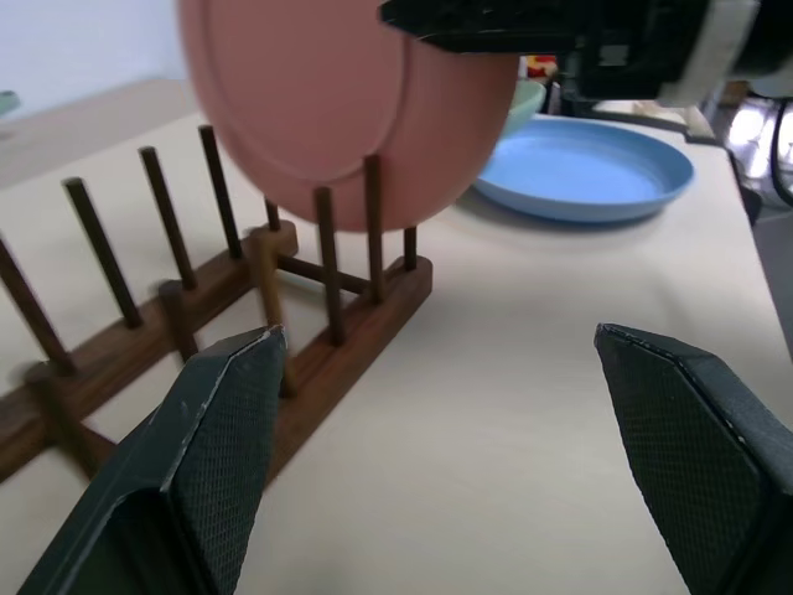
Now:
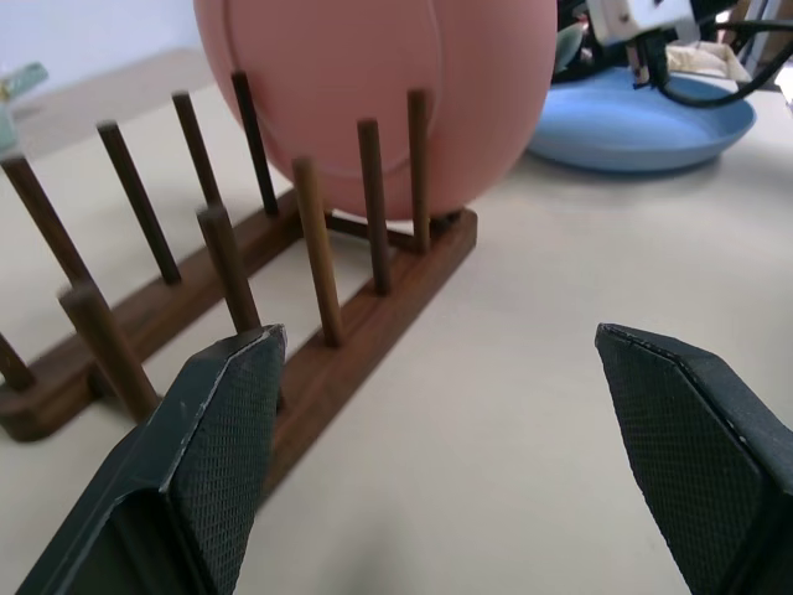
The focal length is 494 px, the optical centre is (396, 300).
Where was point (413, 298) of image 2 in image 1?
[366, 347]
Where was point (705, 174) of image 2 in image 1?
[650, 227]
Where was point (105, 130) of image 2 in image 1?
[70, 185]
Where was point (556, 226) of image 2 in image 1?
[509, 274]
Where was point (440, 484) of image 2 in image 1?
[380, 533]
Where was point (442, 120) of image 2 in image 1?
[396, 182]
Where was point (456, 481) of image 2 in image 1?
[396, 531]
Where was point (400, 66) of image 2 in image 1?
[357, 132]
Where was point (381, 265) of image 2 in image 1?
[335, 315]
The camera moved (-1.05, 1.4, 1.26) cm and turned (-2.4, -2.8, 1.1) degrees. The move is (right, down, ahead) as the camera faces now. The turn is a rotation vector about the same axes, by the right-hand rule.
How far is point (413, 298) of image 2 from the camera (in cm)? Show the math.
Same point in image 1: (366, 347)
Lens distortion: small
With the camera's turn undone = (366, 347) rotated by (2.4, 2.8, -1.1) degrees = (391, 326)
Disparity in y = 326 - 298 = 28 px
Pixels from centre = 326 - 300 = 26 px
Depth = (focal length × move down - pixels from centre × move ahead) / disparity = (494 × 1.4 - 26 × 1.26) / 28 = (691.6 - 32.76) / 28 = 658.84 / 28 = 23.5 cm
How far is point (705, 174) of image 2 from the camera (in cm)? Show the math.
Same point in image 1: (650, 227)
Lens distortion: small
With the camera's turn undone = (650, 227) rotated by (2.4, 2.8, -1.1) degrees = (682, 198)
Disparity in y = 198 - 174 = 24 px
Pixels from centre = 198 - 300 = -102 px
Depth = (focal length × move down - pixels from centre × move ahead) / disparity = (494 × 1.4 - (-102) × 1.26) / 24 = (691.6 - (-128.52)) / 24 = 820.12 / 24 = 34.2 cm
